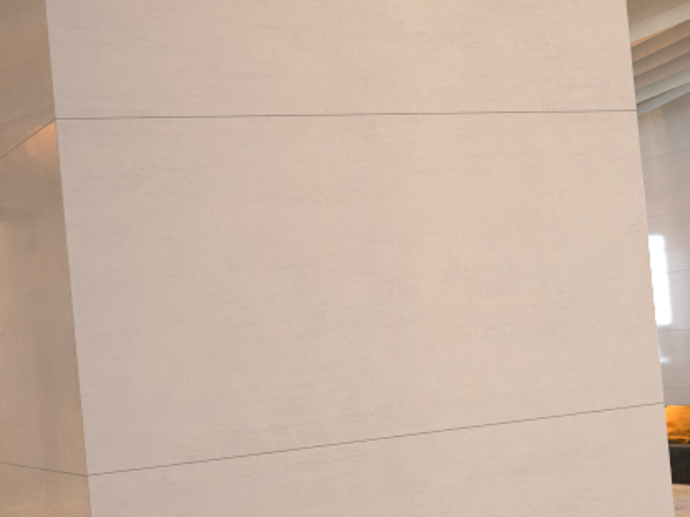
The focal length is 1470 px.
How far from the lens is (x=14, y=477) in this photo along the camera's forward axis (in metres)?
3.09

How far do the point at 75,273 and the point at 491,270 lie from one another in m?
0.84

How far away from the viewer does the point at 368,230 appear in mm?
2843

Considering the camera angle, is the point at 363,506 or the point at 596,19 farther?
the point at 596,19

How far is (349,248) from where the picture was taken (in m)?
2.82

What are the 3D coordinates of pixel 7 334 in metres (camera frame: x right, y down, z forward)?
(-0.69, 0.16, 3.06)

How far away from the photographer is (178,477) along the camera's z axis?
2.64m

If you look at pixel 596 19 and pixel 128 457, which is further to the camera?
pixel 596 19

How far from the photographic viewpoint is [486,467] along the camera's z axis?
2.91m

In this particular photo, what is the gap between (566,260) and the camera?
9.93ft

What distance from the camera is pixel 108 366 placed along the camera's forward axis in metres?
2.61

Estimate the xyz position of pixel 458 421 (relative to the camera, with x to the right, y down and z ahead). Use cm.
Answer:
(22, 32, 289)

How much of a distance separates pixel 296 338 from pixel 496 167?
56 cm

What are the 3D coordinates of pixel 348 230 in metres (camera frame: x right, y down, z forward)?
(0.01, -0.05, 2.83)

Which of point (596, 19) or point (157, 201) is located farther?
point (596, 19)

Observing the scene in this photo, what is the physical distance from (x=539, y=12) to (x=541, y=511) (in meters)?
1.02

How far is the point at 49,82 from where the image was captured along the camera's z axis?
8.61ft

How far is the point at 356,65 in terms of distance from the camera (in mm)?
2865

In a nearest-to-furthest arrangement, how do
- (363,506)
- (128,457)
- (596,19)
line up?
1. (128,457)
2. (363,506)
3. (596,19)

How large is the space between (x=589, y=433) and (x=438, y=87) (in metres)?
0.77

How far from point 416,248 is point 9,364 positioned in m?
0.88

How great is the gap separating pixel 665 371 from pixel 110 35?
45.7 feet

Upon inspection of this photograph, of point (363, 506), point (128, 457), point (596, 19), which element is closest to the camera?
point (128, 457)
